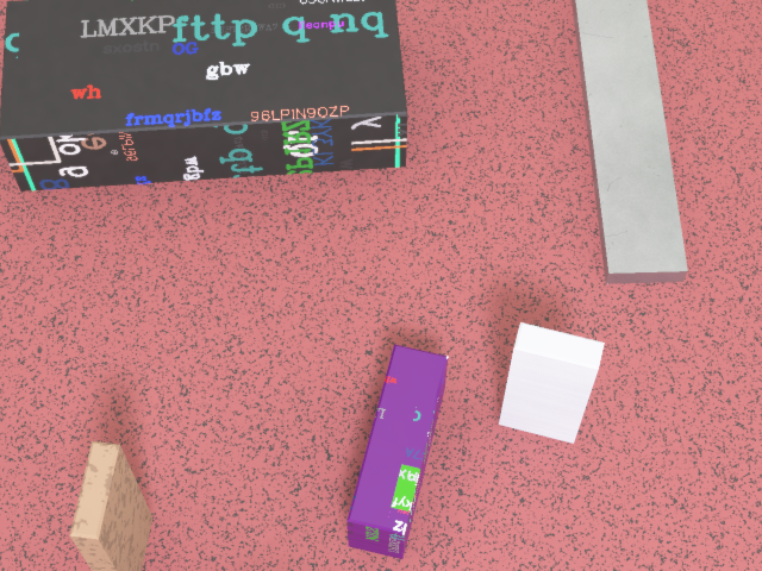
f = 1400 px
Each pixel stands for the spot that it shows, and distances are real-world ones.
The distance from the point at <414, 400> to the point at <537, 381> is 4 centimetres.
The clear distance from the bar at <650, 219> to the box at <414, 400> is 7 centimetres.
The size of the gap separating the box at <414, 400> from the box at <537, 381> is 2 centimetres.
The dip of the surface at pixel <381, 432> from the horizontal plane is 0°.
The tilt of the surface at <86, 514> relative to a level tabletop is 0°.
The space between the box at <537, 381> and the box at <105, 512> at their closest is 12 centimetres.
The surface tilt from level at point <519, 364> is 90°.
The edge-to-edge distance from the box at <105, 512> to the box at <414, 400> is 7 centimetres.
